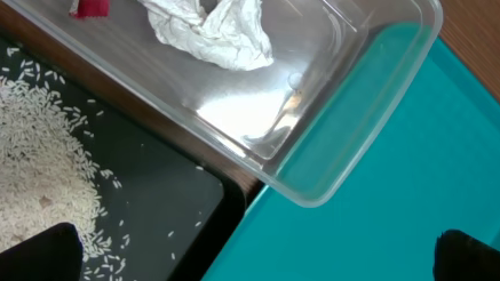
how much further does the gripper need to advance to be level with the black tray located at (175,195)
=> 19.2 centimeters
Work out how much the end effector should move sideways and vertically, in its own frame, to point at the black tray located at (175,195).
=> Left by 7.5 centimeters / down by 13.8 centimeters
